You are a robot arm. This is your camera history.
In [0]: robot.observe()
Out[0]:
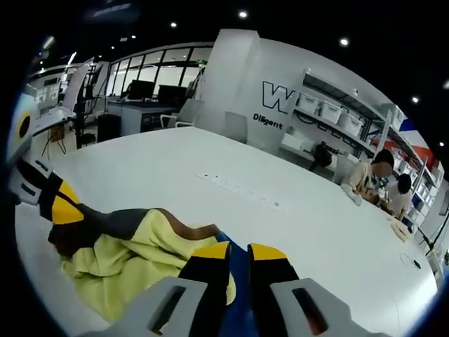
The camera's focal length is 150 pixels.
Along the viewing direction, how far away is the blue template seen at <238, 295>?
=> 6.2 inches
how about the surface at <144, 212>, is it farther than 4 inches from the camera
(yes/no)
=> yes
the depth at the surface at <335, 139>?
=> 82.7 inches
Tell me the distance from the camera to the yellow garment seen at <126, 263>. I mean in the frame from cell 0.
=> 4.5 inches
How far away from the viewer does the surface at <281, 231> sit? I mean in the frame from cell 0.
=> 12.5 inches
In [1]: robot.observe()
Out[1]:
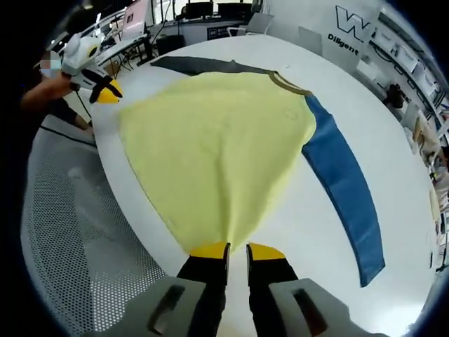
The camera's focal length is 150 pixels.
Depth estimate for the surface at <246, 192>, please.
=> 7.6 inches
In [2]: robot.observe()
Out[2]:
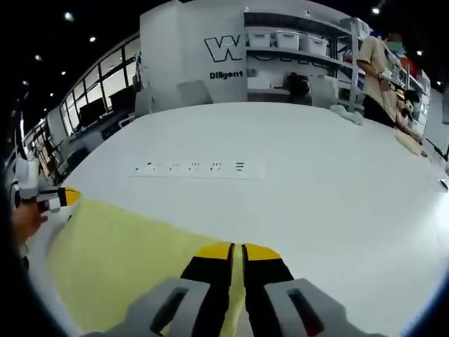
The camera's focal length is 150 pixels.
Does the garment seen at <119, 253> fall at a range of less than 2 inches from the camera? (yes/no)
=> no
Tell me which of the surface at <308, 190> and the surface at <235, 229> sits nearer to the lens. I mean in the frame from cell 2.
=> the surface at <235, 229>
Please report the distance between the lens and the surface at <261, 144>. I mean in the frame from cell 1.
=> 8.9 inches
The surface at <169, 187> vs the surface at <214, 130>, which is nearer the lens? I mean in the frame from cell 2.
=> the surface at <169, 187>
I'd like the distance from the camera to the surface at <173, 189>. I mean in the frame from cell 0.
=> 13.3 inches
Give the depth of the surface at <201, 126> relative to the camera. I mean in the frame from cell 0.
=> 101.3 inches
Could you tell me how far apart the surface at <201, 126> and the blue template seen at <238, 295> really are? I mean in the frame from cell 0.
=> 106.7 inches
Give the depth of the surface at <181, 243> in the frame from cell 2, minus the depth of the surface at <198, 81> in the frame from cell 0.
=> -77.2 inches
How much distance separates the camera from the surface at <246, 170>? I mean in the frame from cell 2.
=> 9.8 inches
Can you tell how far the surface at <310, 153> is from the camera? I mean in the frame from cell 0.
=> 77.6 inches
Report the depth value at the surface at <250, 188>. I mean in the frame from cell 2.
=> 8.5 inches
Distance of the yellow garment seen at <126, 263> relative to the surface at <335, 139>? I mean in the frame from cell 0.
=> 112.7 inches
